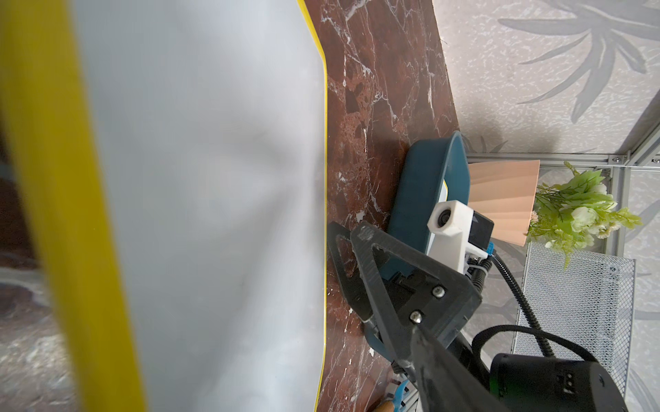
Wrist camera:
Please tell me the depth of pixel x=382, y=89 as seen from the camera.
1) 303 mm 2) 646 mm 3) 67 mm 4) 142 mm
1
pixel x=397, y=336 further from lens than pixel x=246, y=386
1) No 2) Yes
1
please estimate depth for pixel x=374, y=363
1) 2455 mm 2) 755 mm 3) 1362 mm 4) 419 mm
4
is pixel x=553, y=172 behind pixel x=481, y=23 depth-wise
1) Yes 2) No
1
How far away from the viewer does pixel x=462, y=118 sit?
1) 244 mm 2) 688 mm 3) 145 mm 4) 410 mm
2
